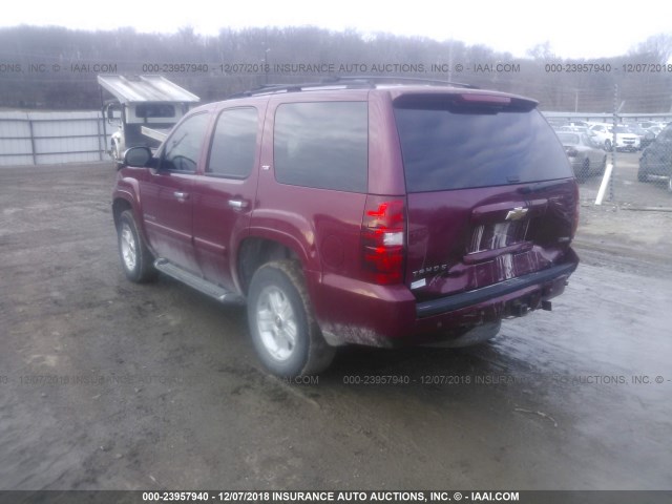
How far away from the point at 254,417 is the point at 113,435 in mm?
830

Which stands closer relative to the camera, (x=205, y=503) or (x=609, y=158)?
(x=205, y=503)

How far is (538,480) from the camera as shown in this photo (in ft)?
9.59

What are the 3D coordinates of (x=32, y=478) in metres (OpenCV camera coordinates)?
(-1.59, 1.19, 2.96)

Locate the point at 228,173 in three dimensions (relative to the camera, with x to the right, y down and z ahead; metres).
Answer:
(-0.83, -0.60, 4.36)

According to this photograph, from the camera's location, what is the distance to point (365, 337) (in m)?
3.28

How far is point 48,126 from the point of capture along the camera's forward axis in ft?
81.8

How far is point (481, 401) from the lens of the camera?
3.72 m

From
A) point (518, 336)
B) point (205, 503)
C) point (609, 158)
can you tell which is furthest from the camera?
point (609, 158)

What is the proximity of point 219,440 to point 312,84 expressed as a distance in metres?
2.48

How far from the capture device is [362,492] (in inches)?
112

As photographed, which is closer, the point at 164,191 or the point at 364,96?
the point at 364,96

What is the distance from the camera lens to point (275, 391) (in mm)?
3877

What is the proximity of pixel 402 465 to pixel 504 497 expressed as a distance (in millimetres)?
537

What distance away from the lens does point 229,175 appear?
4.32 metres

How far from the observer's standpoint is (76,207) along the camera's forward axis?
12062mm

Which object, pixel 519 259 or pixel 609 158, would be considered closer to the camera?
pixel 519 259

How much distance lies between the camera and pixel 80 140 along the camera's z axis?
25938mm

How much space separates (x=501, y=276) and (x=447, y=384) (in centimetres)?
91

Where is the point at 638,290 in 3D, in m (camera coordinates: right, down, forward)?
(3.23, 0.41, 6.02)

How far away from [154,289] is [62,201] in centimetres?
836

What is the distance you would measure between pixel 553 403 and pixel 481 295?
0.94m

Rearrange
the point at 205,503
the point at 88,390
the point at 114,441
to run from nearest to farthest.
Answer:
the point at 205,503, the point at 114,441, the point at 88,390
